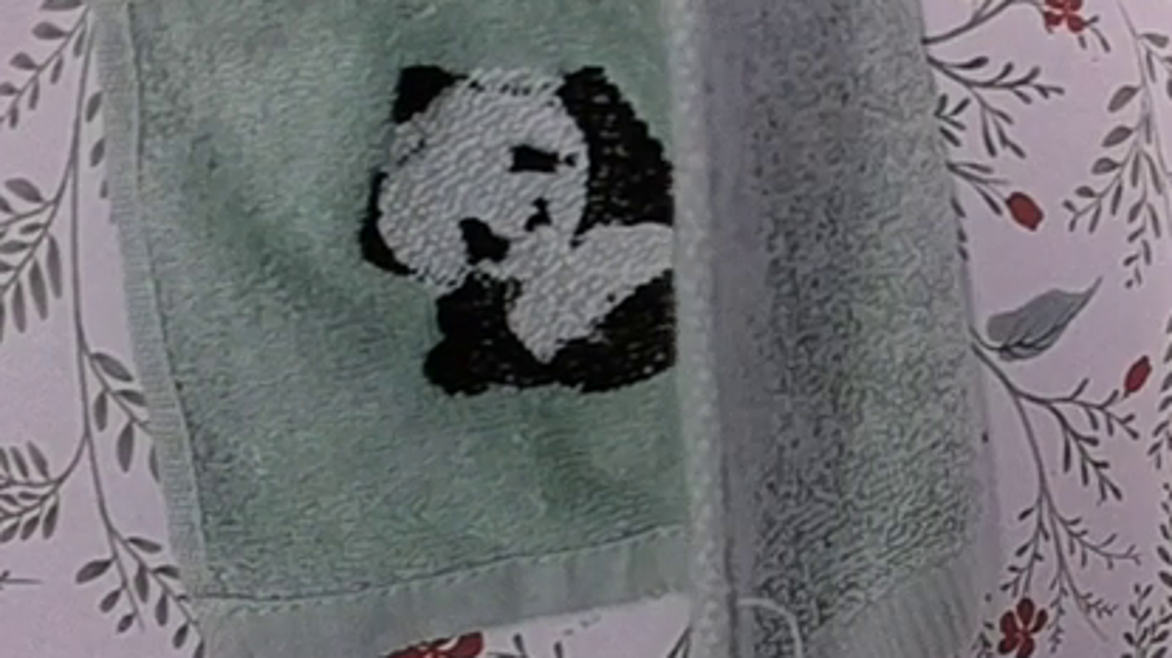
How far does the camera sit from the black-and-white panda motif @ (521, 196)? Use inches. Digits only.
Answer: 6.2
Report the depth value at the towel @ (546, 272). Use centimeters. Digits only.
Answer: 16.0
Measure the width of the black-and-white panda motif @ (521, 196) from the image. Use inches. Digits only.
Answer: 2.0
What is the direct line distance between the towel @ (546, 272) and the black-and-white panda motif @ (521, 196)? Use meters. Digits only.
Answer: 0.014
